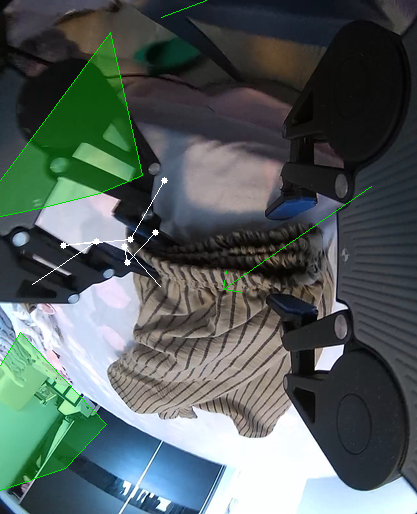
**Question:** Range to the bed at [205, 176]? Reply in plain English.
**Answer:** About 163 millimeters from the camera.

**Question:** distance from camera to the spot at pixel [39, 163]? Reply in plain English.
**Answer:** Its depth is about 87 millimeters.

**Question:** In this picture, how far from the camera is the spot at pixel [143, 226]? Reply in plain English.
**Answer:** About 164 millimeters from the camera.

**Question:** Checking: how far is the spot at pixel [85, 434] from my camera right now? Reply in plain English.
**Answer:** About 1625 millimeters.

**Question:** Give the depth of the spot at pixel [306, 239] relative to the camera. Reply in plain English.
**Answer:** Its depth is about 141 millimeters.

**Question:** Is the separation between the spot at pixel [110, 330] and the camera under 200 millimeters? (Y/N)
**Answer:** N

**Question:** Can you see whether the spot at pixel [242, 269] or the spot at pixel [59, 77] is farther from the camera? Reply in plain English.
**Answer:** I think the spot at pixel [242, 269].

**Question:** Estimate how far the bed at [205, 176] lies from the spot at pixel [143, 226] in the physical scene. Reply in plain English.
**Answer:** I'd say 56 millimeters.

